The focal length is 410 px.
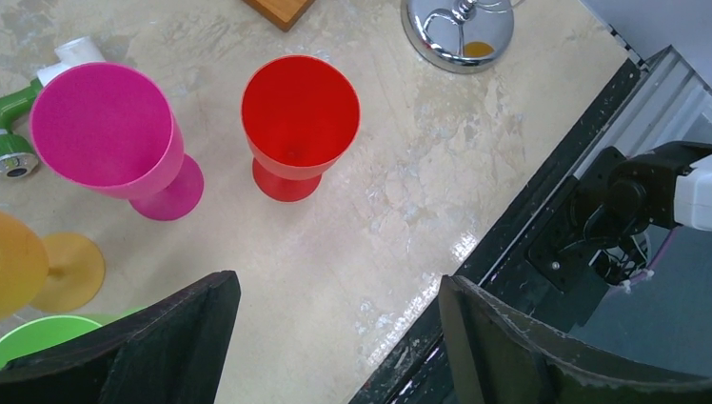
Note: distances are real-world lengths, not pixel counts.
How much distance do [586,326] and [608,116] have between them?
0.929ft

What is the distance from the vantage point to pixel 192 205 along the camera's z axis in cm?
41.9

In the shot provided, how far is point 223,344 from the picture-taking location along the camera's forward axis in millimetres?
132

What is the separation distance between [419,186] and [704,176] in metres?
0.261

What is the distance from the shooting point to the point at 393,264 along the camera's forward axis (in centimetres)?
45.3

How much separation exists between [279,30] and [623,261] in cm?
49.9

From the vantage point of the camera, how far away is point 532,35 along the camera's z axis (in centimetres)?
55.1

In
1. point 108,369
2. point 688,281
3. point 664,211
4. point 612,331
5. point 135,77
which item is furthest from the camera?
point 688,281

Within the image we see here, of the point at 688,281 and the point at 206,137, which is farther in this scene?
the point at 688,281

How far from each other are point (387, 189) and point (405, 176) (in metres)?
0.027

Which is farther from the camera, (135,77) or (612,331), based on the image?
(612,331)

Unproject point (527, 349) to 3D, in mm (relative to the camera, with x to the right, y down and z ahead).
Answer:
(33, 28, 77)

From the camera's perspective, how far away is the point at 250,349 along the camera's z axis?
16.03 inches

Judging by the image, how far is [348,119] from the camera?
1.022 feet

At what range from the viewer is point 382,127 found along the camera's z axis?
48.1 centimetres

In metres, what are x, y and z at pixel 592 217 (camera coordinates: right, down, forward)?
(0.261, 0.017, 0.445)

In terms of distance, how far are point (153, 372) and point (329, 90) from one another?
0.262 metres

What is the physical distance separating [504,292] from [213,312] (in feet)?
1.365

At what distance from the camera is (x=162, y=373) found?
0.090m

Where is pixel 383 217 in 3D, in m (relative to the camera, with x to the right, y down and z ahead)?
(0.031, 0.018, 0.461)

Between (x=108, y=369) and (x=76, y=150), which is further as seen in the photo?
(x=76, y=150)

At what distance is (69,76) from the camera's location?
0.264m

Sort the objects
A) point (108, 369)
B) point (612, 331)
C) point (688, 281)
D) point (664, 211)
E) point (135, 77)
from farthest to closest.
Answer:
point (688, 281), point (612, 331), point (664, 211), point (135, 77), point (108, 369)
